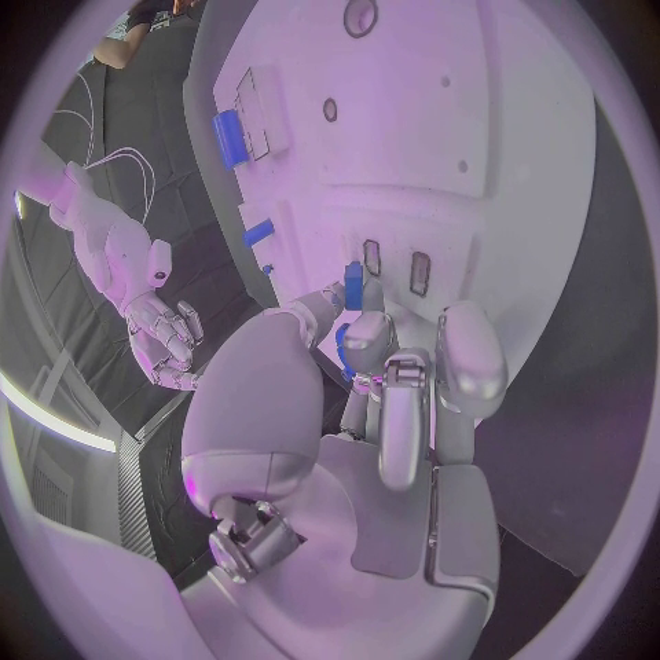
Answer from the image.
[request] At what distance from the camera does the spot at x=263, y=184 appear?
[reply] approximately 20.3 cm
[request] Next: the spot at x=233, y=275 or the spot at x=362, y=213, which is closer to the camera?
[reply] the spot at x=362, y=213
[request] Please determine whether the spot at x=392, y=288 is closer to the camera than the spot at x=189, y=510.
[reply] yes
[request] Range to the spot at x=415, y=279?
[reply] approximately 11.0 cm
[request] What depth does the camera see the spot at x=259, y=292 at?
[reply] approximately 54.0 cm
[request] The spot at x=263, y=184 is how far from the spot at x=392, y=288?
[reply] approximately 19.6 cm
